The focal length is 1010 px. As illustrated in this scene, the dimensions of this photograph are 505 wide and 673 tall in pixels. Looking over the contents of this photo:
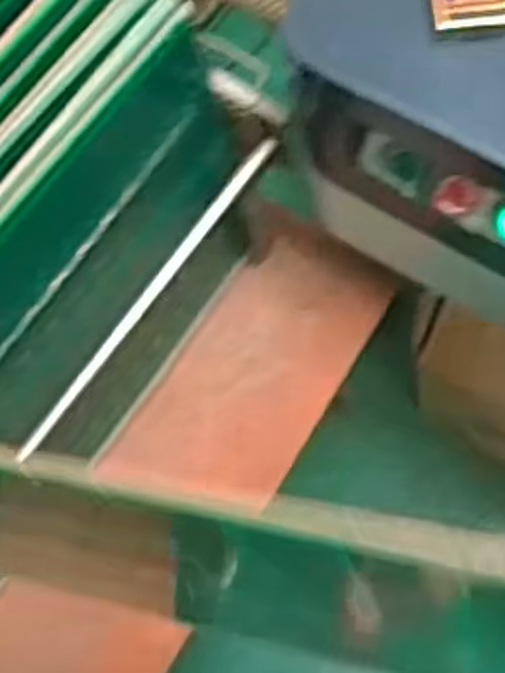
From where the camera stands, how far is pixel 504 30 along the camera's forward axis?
2.280ft

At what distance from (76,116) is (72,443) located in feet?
1.08

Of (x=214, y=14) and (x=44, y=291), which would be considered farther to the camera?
(x=214, y=14)

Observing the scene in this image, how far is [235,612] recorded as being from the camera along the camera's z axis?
1377mm

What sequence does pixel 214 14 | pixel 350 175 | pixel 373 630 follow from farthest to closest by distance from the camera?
pixel 214 14, pixel 373 630, pixel 350 175

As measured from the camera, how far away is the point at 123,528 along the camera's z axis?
105.1 centimetres

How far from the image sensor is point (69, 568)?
3.361ft

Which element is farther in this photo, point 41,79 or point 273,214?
point 273,214

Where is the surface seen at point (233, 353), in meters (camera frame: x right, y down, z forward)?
(-0.018, 0.016, 1.004)

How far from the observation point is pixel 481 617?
4.448ft

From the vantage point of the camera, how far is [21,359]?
2.650ft

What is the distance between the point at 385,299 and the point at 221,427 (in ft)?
0.67

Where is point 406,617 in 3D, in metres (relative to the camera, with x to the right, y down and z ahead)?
(0.205, 0.369, 1.369)

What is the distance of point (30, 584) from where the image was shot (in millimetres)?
1001

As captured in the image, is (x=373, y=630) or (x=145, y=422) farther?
(x=373, y=630)

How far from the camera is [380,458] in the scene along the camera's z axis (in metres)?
1.45

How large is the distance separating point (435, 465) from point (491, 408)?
16.3 cm

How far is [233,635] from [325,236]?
62.2 centimetres

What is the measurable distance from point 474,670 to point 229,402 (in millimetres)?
590

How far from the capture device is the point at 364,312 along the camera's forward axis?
1.00 m

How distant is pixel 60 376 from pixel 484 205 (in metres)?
0.37

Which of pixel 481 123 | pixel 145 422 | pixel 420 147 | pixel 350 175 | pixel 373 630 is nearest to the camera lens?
pixel 481 123

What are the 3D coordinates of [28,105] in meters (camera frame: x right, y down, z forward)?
(-0.158, -0.164, 0.724)
